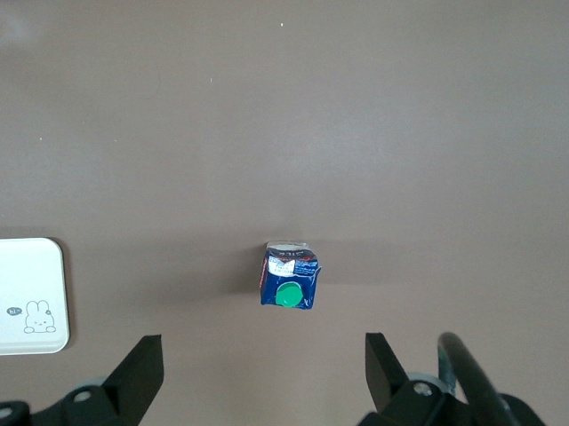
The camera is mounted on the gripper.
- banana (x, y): banana not found
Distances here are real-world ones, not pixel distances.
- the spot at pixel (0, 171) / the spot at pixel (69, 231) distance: 16 cm
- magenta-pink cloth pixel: not in frame
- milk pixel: (289, 278)
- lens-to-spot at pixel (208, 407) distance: 67 cm
